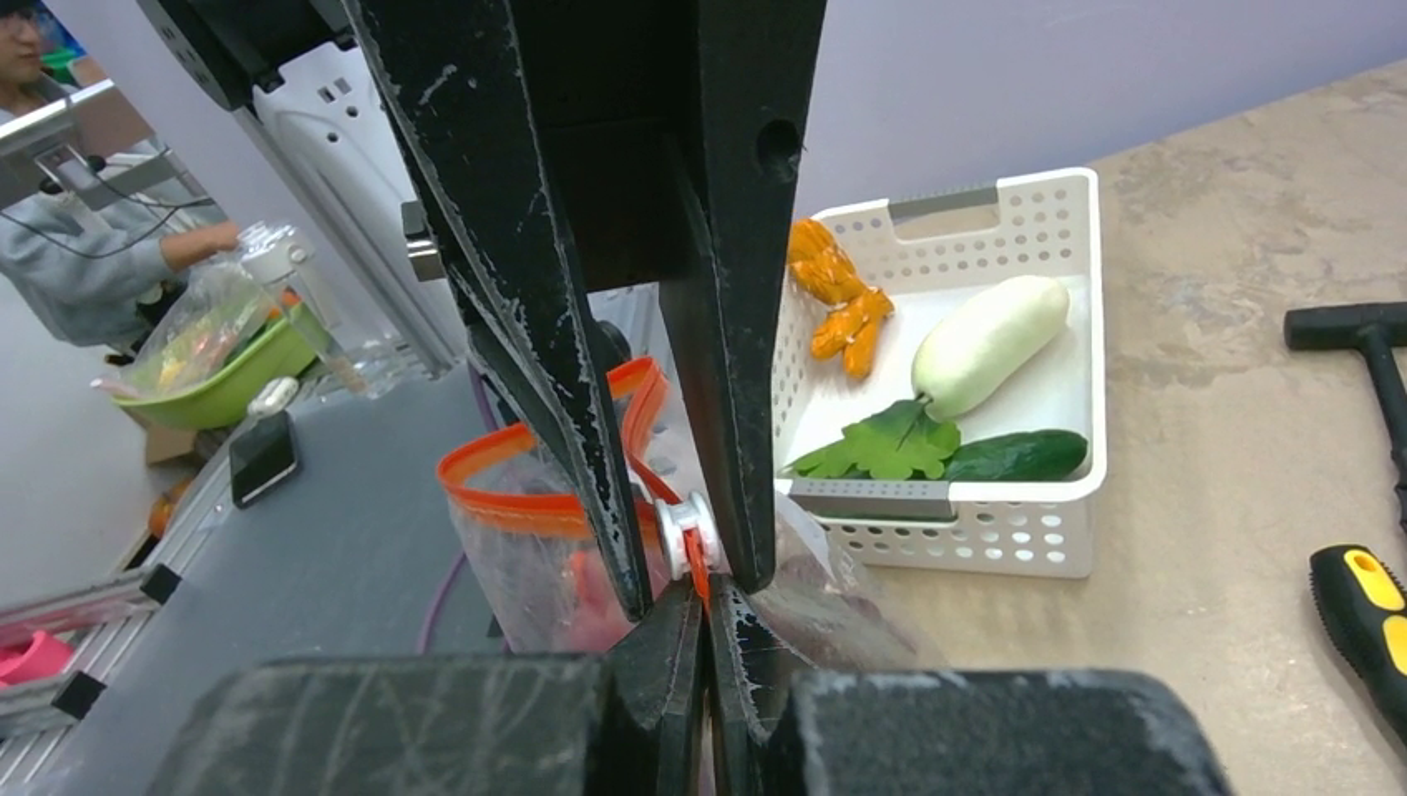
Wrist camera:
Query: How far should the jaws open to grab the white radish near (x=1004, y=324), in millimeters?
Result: 53 mm
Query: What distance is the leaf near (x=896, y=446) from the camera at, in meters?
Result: 0.412 m
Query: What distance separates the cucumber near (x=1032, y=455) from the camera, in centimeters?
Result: 39.2 cm
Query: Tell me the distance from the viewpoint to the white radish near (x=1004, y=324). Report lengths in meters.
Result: 0.450 m
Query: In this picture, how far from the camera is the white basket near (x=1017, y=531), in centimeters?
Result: 34.2 cm
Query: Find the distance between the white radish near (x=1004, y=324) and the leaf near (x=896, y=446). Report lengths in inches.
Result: 4.5 in
